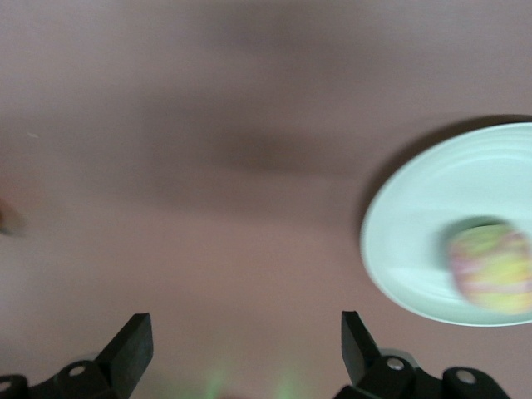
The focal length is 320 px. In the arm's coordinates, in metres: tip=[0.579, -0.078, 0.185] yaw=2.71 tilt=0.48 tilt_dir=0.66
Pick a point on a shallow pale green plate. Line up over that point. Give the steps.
Shallow pale green plate: pixel (474, 176)
Going straight down, the gripper lands at: (299, 164)
Gap right in the image ≈ 0.160 m
Gap up in the image ≈ 0.003 m
Image right, in the arm's axes = (cos(yaw), sin(yaw)) = (cos(2.71), sin(2.71)) = (-0.908, 0.418)
Image up, in the arm's axes = (-sin(yaw), cos(yaw)) = (-0.418, -0.908)
Move = gap right × image right + gap up × image up = 0.160 × (-0.908, 0.418) + 0.003 × (-0.418, -0.908) = (-0.147, 0.064) m
New position = tip + move = (0.579, -0.078) + (-0.147, 0.064) = (0.432, -0.014) m
Length of the move = √((-0.147)² + 0.064²) = 0.160 m
Already lined up (within 0.02 m)? 0.160 ≥ 0.02, so no
